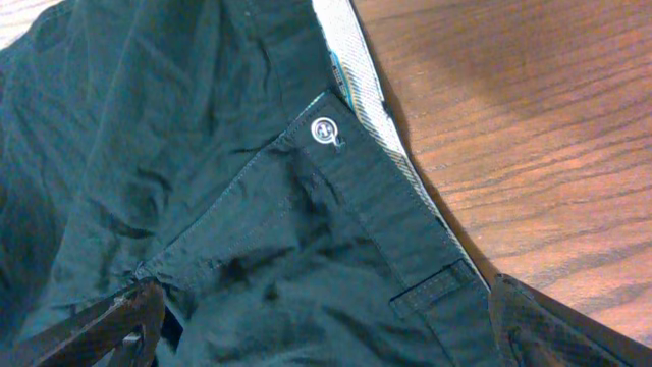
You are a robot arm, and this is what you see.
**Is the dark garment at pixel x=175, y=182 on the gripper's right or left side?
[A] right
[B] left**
[B]

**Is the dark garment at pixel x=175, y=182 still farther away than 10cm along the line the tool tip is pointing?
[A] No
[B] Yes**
[B]

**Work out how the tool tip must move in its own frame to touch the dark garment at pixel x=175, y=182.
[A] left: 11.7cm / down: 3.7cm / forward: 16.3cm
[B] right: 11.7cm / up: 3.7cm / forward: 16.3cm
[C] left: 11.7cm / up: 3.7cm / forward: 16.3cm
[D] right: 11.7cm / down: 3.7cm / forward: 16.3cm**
[A]

